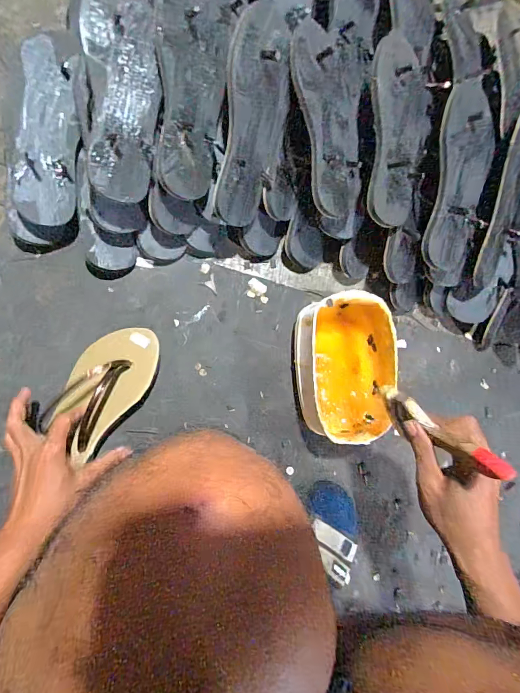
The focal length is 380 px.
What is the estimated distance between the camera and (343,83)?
19.49 inches

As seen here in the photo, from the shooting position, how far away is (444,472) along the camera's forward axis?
0.368 m

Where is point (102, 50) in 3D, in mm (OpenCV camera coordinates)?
(-174, -326, 414)

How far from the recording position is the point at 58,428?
1.443ft

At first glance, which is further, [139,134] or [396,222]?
[396,222]

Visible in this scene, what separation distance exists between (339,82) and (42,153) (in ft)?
1.287

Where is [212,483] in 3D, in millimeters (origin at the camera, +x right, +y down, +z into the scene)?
(-18, 53, 145)

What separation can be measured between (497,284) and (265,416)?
0.409m

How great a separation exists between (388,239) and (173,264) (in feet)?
1.026

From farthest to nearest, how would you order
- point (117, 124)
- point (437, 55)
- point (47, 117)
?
point (437, 55) > point (47, 117) > point (117, 124)

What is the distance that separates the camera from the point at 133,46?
1.394ft

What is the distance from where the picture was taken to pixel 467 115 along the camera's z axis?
0.485 m

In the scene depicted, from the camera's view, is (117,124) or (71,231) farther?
(71,231)

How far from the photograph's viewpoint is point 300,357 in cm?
54.1

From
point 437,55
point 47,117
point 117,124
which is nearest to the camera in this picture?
point 117,124

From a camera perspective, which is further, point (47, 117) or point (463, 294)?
point (463, 294)

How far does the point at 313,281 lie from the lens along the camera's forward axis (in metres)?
0.608

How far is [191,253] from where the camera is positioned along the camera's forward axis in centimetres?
56.1

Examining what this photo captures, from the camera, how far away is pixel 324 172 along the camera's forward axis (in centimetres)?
47.8

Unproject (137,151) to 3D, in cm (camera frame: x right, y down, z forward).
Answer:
(-14.5, -23.1, 44.5)

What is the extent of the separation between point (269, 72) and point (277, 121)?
0.174 ft

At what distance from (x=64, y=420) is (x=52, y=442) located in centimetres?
2.7

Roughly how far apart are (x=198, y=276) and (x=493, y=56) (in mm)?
524
